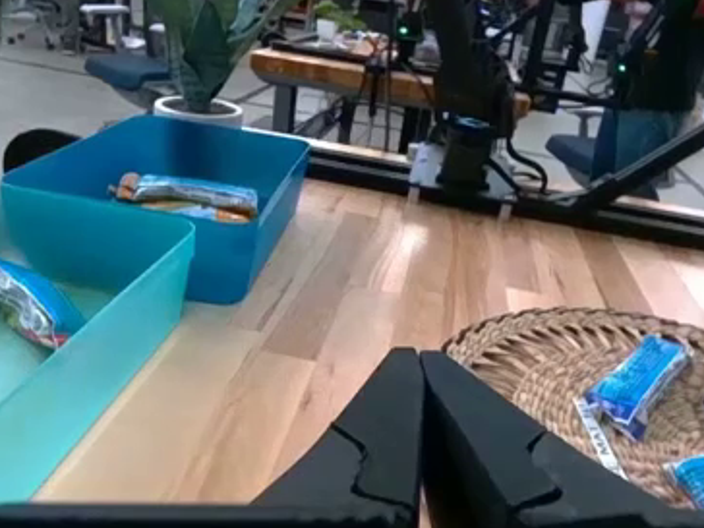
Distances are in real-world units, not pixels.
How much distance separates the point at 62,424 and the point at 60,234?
185 millimetres

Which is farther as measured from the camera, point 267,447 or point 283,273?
point 283,273

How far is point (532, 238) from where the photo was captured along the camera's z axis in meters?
0.690

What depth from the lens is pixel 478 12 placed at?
2.081 ft

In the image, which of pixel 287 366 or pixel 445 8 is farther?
pixel 445 8

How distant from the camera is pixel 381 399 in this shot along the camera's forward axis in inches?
3.19

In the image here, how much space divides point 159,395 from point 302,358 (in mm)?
95

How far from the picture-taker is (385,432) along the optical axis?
71 mm

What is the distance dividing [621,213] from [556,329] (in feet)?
1.161

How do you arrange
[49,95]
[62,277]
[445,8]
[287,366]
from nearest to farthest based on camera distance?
[287,366], [62,277], [445,8], [49,95]

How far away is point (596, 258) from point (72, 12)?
13.546ft

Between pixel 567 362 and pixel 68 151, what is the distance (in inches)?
16.78

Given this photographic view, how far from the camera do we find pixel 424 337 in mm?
462

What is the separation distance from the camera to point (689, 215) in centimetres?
78.8

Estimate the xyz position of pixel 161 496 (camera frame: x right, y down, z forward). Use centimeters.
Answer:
(-8.9, 10.8, 29.2)

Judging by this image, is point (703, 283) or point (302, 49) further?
point (302, 49)

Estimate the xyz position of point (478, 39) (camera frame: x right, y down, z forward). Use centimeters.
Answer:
(13.1, -23.2, 64.6)

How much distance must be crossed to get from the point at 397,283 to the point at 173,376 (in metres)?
0.225

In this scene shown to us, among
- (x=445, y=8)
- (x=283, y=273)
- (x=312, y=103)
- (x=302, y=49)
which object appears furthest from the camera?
(x=312, y=103)

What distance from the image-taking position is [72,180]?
53.1 centimetres

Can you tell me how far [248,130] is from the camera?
656 millimetres

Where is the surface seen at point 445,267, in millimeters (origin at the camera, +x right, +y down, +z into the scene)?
(88, 4, 582)

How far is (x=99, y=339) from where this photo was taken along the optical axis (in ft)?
1.041
